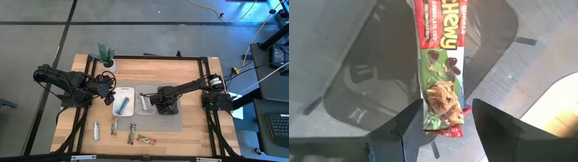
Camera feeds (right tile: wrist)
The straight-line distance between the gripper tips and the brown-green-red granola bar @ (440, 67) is 33 mm.
